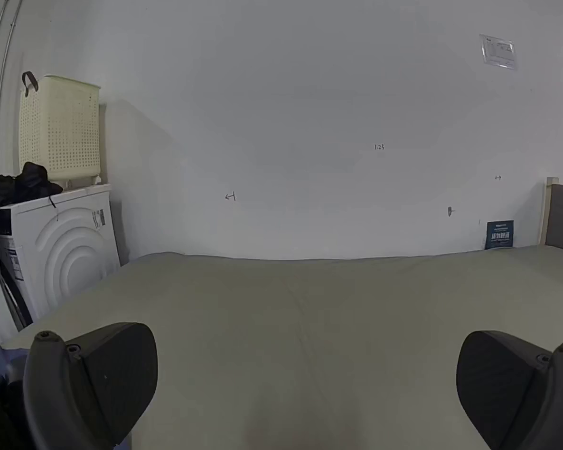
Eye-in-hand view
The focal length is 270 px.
From the camera's point of view, is pixel column 165, row 96 more than 20 in away? Return a boolean.
Answer: True
Please tell me the depth of pixel column 202, row 268 as seen from the camera.
Answer: 41.8 in.
depth from camera for pixel column 201, row 288
Answer: 34.6 in.
